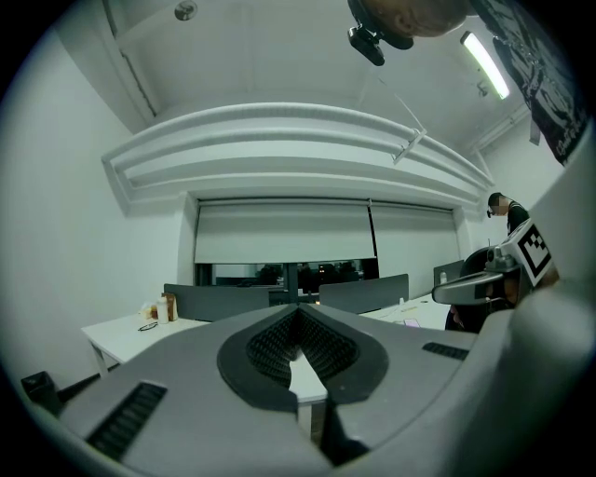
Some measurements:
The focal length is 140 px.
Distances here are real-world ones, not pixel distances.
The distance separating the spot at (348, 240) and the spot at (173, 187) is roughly 5.8 feet.
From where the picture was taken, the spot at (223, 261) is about 3.8 feet away.
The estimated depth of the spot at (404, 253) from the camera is 4.3 feet.
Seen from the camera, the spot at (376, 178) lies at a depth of 4.1 feet.
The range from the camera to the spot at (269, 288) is 4.0 feet.
